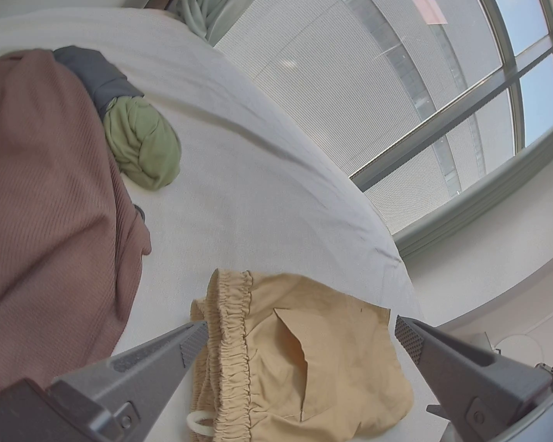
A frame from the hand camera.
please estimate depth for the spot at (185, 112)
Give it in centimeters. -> 33.6
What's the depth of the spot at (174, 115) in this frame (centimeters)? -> 30.9
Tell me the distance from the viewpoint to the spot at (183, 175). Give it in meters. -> 0.262
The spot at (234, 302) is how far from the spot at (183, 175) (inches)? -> 7.5
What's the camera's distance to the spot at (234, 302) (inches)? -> 6.2
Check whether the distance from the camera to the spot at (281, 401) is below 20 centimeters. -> yes
